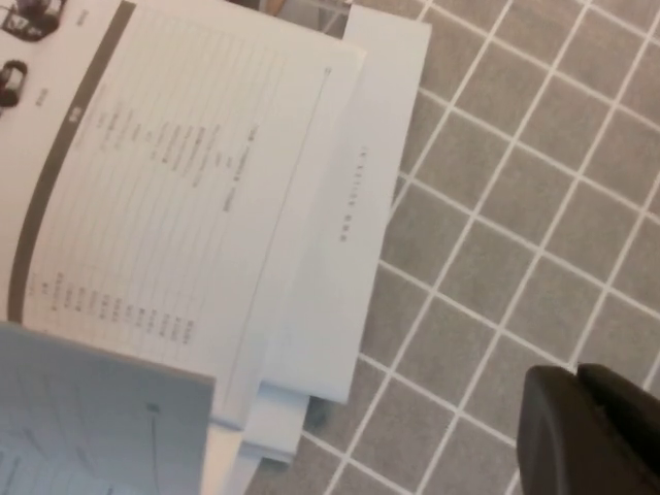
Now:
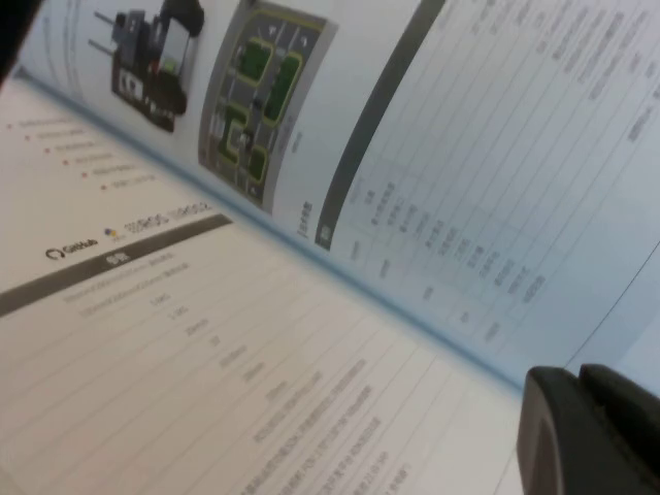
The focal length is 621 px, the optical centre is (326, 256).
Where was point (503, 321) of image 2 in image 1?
[175, 363]
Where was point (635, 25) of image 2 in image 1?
[215, 133]
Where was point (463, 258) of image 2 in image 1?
[131, 320]
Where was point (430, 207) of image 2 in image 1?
[95, 286]
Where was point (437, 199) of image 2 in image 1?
[99, 278]
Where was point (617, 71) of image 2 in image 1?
[208, 166]
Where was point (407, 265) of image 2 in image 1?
[91, 337]
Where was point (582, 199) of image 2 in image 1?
[203, 258]
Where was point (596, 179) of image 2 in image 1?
[209, 243]
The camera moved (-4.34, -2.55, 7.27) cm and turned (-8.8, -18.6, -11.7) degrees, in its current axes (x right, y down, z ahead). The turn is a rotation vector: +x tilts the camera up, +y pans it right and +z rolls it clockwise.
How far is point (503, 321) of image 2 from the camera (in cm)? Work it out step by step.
Match in image 1: (175, 363)
Lens distortion: small
Corrected for the turn = (175, 363) rotated by (8.8, 18.6, 11.7) degrees = (371, 254)
Disparity in x = 371 − 503 = -132 px
Pixels from centre = 371 − 326 = 45 px
Depth = (focal length × move right − pixels from centre × move ahead) ÷ disparity = (621 × (-4.34) − 45 × 7.27) ÷ (-132) = (-2695.14 − 327.15) ÷ (-132) = -3022.29 ÷ (-132) = 22.9 cm
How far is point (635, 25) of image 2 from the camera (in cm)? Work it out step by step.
Match in image 1: (215, 133)
Lens distortion: small
Corrected for the turn = (215, 133) rotated by (8.8, 18.6, 11.7) degrees = (456, 29)
Disparity in x = 456 − 635 = -179 px
Pixels from centre = 456 − 326 = 130 px
Depth = (focal length × move right − pixels from centre × move ahead) ÷ disparity = (621 × (-4.34) − 130 × 7.27) ÷ (-179) = (-2695.14 − 945.1) ÷ (-179) = -3640.24 ÷ (-179) = 20.3 cm
